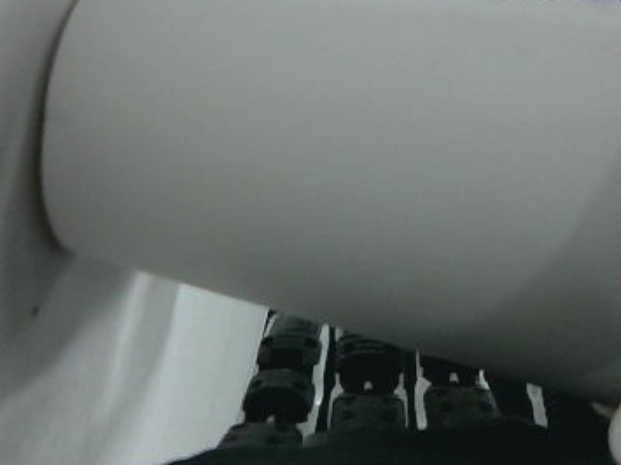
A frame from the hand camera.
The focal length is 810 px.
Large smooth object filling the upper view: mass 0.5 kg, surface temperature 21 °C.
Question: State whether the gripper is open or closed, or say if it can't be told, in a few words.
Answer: Can't tell from this view

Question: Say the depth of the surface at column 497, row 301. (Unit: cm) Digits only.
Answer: 11.1

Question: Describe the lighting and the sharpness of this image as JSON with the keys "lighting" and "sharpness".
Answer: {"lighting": "dim", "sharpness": "soft"}

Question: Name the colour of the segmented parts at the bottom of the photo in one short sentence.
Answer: The segmented parts are black.

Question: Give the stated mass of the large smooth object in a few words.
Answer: 0.5 kg

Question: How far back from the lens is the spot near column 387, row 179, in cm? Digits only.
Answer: 11.2

